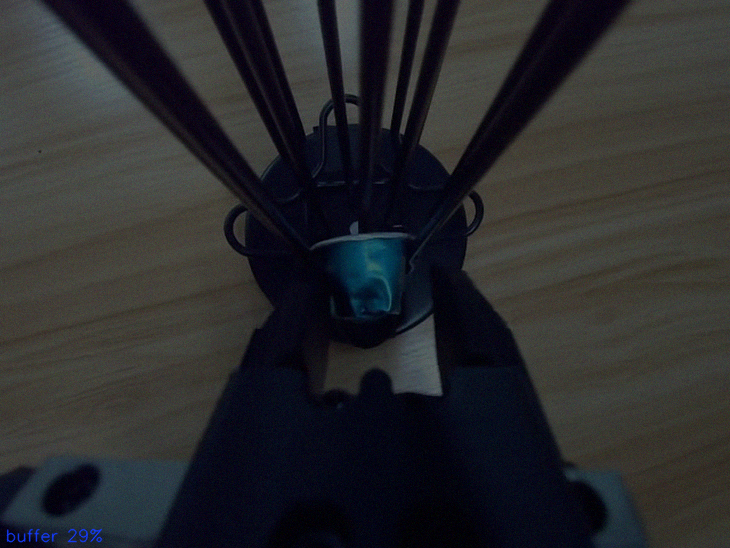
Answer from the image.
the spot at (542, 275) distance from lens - 17.8 cm
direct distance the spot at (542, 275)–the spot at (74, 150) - 25.3 cm
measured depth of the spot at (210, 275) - 17.0 cm
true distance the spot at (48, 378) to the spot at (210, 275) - 9.3 cm
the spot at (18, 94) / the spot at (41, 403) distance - 16.6 cm
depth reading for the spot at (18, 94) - 17.4 cm
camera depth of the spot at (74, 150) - 17.3 cm
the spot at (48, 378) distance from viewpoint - 16.3 cm
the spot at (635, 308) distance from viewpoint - 17.8 cm
